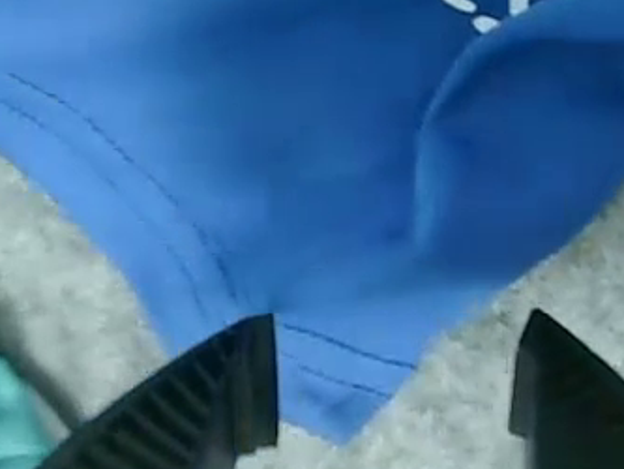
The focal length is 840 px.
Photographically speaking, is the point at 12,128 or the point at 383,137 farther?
the point at 12,128

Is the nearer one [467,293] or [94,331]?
[467,293]

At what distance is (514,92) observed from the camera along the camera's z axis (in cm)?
12.8

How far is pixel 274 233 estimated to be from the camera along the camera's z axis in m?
0.154

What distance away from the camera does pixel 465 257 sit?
13.6cm

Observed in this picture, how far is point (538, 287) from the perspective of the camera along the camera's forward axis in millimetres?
145

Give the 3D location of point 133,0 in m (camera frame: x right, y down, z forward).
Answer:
(-0.031, -0.041, 0.147)

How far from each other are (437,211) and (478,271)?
0.012 meters

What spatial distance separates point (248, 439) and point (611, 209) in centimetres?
6.9

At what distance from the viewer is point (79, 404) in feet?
0.582

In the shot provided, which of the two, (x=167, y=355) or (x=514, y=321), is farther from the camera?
(x=167, y=355)

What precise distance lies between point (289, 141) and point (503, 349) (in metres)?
0.053

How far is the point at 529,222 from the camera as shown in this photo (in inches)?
5.23

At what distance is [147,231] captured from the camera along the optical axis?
6.35 inches

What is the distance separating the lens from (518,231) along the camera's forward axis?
0.133 meters

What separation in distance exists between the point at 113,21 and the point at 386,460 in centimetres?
9.5

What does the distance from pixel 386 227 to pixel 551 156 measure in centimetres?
3.1

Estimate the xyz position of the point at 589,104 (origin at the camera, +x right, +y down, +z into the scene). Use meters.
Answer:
(0.042, -0.020, 0.127)

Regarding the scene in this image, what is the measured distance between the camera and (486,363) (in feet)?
0.498

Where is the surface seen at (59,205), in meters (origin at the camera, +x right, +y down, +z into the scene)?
(-0.049, -0.006, 0.166)

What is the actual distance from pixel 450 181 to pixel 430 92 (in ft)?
0.049
